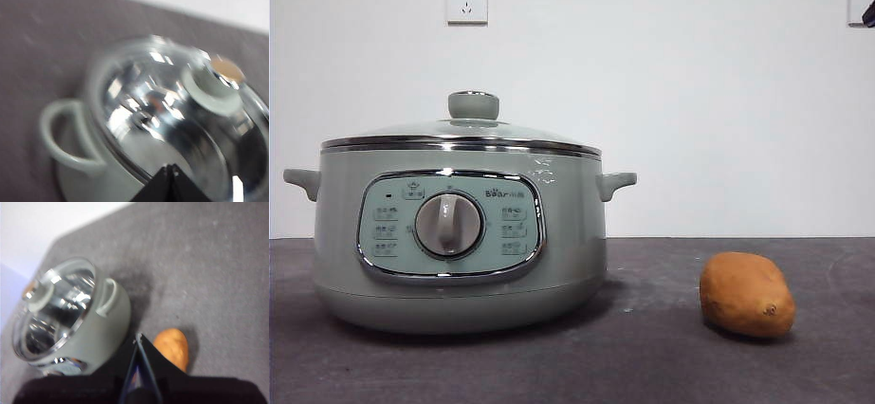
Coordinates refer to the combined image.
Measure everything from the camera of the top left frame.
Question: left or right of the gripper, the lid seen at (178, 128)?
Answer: right

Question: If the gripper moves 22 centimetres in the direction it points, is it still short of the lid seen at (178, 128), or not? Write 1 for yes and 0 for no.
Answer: 1

